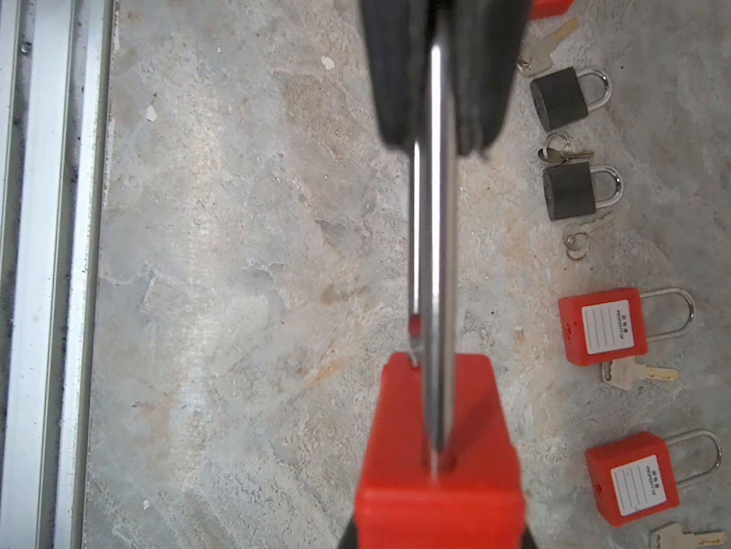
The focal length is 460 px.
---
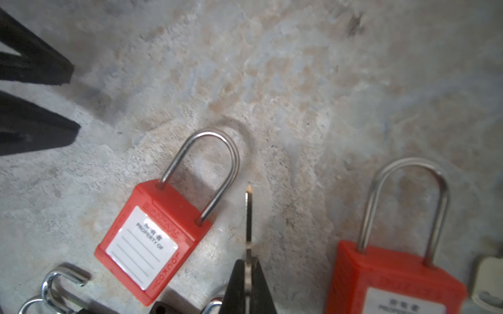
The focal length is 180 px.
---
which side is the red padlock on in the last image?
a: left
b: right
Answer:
a
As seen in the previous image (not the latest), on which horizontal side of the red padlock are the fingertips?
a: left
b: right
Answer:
a
